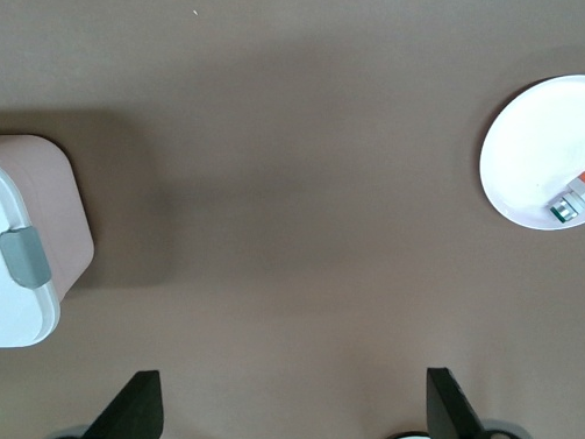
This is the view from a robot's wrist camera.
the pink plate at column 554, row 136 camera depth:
49.8 centimetres
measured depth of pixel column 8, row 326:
51.4 centimetres
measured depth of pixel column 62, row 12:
51.6 centimetres
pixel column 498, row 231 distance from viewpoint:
56.0 centimetres
